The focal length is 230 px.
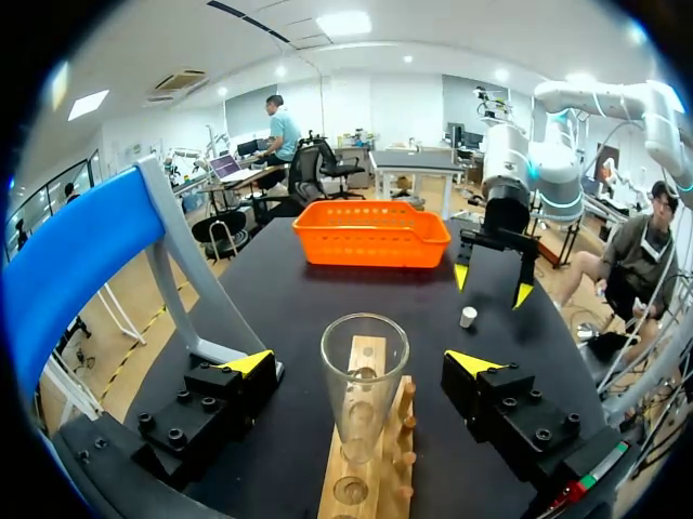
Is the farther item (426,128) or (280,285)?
(426,128)

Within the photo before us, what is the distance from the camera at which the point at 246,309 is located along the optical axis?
35.5cm

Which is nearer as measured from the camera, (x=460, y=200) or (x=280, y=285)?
(x=280, y=285)

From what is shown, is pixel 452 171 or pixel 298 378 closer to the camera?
pixel 298 378

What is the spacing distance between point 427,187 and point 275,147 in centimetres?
272.5

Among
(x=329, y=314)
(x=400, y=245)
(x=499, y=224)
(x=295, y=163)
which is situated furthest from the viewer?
(x=295, y=163)

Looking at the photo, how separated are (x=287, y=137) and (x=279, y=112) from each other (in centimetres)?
31.8

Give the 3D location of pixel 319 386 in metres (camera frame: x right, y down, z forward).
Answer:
(-0.044, 0.138, 0.245)

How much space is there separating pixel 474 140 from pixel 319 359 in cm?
540.0

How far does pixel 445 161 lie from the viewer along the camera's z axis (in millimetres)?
1823

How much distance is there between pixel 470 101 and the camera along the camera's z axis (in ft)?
11.71

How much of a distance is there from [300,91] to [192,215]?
3612 mm

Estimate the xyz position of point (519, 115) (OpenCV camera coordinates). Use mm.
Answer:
(3794, -3643, 3429)

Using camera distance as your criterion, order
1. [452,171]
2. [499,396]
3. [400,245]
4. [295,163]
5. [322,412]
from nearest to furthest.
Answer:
[499,396], [322,412], [400,245], [295,163], [452,171]

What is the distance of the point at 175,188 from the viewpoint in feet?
7.34

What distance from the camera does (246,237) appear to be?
1.28 metres

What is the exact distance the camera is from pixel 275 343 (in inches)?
11.78

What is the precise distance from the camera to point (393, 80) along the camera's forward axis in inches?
139.32

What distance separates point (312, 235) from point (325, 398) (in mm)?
280

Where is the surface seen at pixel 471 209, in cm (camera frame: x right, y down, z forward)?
(163.5, -87.4, 292.7)

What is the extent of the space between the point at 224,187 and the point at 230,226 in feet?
2.34

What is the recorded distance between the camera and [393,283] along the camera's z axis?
402mm

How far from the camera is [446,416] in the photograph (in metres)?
0.20
